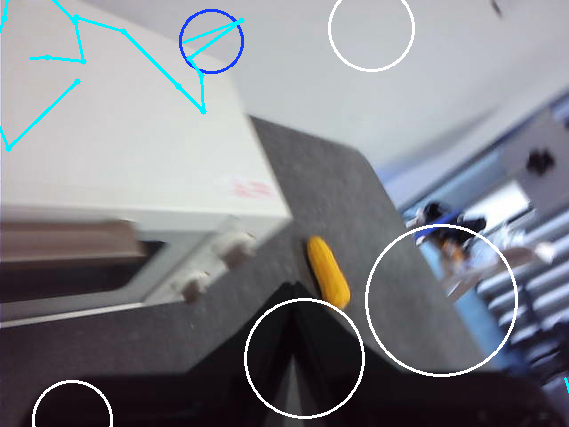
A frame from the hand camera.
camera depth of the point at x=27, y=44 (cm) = 27.4
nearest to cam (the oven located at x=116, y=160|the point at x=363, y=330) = oven located at x=116, y=160
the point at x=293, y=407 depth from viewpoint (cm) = 50.0
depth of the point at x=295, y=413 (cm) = 49.8
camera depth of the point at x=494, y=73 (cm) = 109.7
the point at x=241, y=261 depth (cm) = 36.5
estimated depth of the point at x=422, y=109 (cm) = 112.1
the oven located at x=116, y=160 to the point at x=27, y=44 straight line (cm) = 10.2
